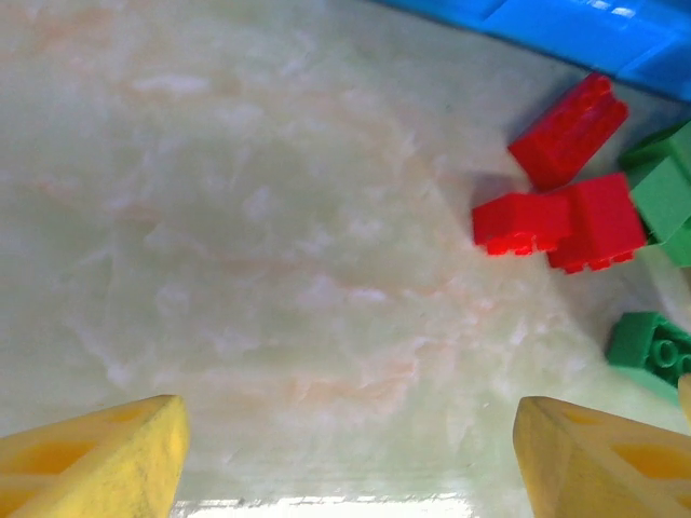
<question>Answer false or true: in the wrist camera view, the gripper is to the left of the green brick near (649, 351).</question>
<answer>true</answer>
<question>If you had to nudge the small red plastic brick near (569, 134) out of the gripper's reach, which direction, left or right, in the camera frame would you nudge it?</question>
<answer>right</answer>
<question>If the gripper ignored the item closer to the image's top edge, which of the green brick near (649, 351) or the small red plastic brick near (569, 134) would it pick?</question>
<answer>the green brick</answer>
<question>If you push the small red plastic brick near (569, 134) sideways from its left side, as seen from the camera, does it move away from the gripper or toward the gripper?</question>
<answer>away from the gripper</answer>
